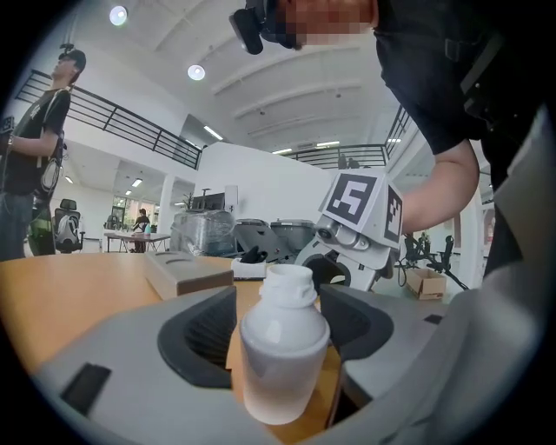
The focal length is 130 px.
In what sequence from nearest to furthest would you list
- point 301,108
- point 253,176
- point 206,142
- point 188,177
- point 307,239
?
1. point 307,239
2. point 253,176
3. point 188,177
4. point 301,108
5. point 206,142

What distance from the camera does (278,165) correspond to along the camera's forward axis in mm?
3611

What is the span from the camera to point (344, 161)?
16.229 feet

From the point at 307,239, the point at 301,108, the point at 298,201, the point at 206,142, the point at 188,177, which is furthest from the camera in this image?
the point at 206,142

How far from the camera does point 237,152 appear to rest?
4.29 meters

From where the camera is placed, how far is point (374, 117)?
206.98 inches

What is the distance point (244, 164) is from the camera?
13.427 ft

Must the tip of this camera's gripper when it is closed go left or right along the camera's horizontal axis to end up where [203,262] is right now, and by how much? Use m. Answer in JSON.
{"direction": "left", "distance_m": 0.256}

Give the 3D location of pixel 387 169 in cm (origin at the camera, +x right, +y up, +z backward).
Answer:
(427.1, 194.5, -404.2)

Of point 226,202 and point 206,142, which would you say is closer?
point 226,202

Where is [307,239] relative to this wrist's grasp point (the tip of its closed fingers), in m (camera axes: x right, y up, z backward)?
(0.487, -0.279, -1.957)

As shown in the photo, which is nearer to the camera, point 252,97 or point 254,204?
point 254,204

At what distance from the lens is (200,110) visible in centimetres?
481.0

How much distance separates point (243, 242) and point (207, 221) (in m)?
0.71

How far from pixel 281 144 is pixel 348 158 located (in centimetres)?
570.4

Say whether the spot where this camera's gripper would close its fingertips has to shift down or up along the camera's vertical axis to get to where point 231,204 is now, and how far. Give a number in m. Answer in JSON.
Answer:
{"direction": "up", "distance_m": 0.444}

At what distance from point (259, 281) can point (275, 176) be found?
3.39 meters

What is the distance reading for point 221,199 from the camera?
3685mm

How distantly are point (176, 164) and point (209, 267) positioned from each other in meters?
5.92

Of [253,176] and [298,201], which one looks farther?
[253,176]

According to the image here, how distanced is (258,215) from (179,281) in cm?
347.4

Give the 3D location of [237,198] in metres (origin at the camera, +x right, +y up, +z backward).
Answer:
(-1.075, 0.552, -3.441)

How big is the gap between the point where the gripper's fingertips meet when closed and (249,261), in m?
0.50

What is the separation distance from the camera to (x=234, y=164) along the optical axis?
426.2 cm

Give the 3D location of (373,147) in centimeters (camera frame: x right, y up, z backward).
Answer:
(426.1, 319.1, -463.6)

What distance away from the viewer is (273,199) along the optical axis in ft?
11.65

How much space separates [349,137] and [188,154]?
31.725 feet
